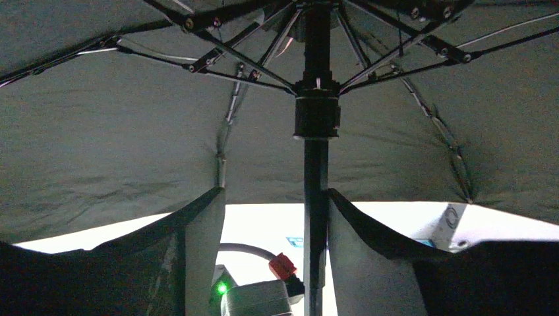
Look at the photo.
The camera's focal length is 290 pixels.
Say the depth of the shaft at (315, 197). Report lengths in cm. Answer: 13.5
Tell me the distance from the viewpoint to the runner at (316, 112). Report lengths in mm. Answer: 130
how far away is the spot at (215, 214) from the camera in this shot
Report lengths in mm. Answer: 127
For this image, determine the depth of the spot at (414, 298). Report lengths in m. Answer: 0.051
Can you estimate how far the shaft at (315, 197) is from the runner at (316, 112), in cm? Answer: 4.0
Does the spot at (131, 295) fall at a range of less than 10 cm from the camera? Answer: yes
